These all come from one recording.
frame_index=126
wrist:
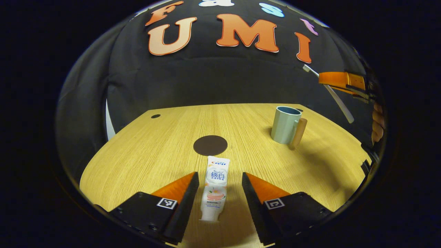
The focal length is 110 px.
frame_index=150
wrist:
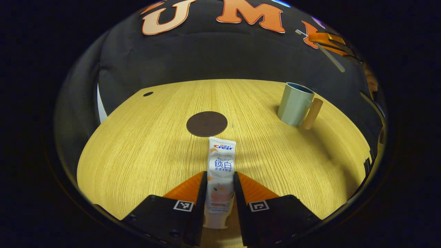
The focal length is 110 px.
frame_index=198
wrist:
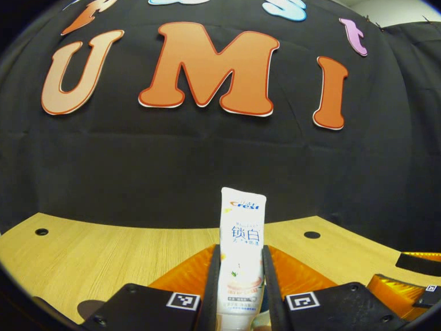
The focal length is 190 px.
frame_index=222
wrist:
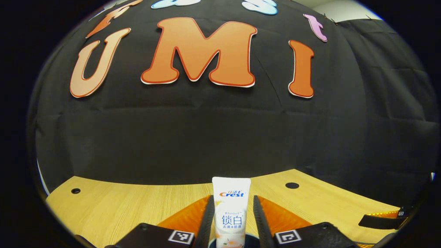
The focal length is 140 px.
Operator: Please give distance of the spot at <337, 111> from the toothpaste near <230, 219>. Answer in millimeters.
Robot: 826 mm.
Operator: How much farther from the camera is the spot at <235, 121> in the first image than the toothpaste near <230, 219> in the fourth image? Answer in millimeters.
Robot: 335 mm.
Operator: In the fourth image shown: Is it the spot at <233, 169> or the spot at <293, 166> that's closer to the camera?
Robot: The spot at <233, 169>.
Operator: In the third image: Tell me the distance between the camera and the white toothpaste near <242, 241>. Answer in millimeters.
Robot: 128 mm.
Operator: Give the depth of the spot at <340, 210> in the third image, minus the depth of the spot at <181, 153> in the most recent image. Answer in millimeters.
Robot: 231 mm.
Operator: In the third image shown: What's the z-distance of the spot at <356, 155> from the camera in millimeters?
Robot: 630 mm.
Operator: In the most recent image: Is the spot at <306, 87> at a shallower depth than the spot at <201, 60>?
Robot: No.
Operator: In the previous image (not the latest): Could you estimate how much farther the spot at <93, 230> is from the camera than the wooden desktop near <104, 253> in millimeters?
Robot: 98 mm.
